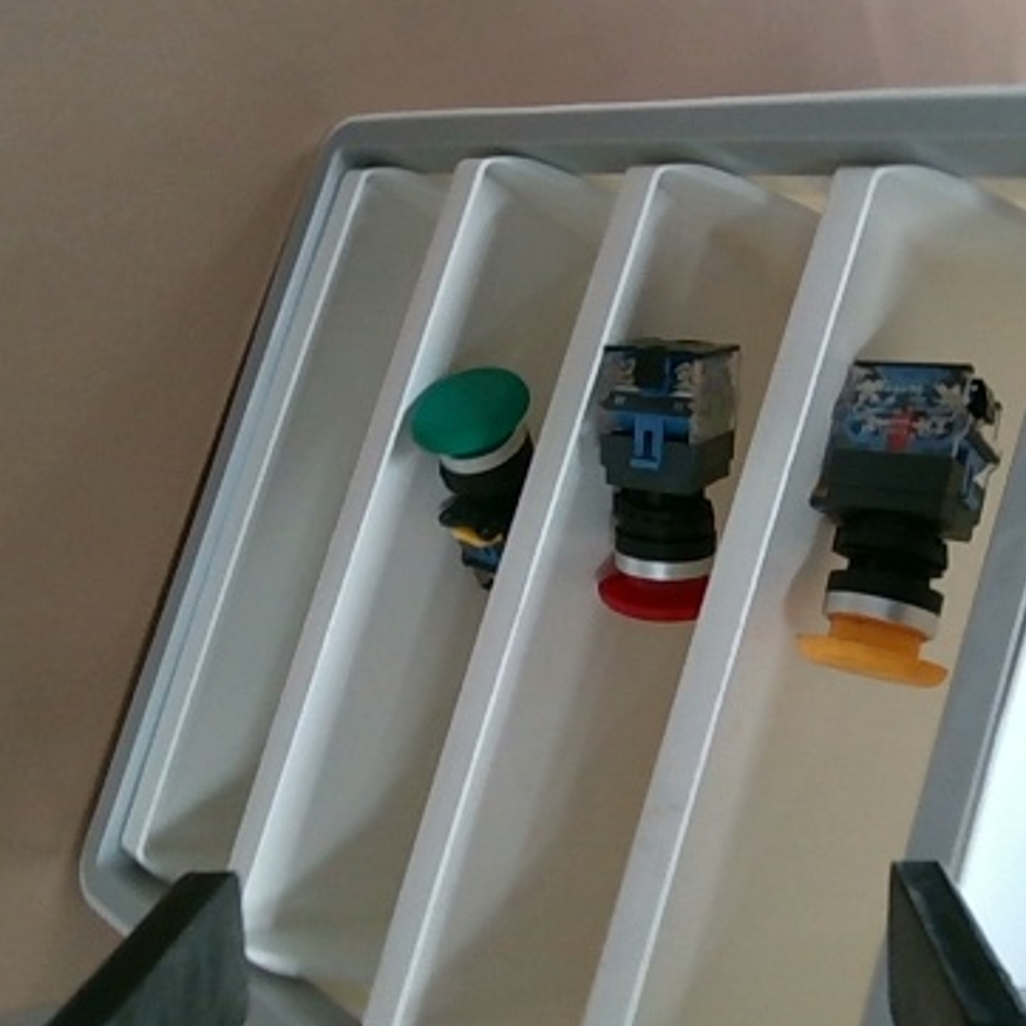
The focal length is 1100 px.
Operator: Give me the width of the green-capped button, please.
A: 3.7 centimeters B: 7.3 centimeters
Robot: A
Operator: How far away does the green-capped button sit from the point where this was shot?
A: 112.7 centimeters B: 33.9 centimeters C: 61.8 centimeters
Robot: B
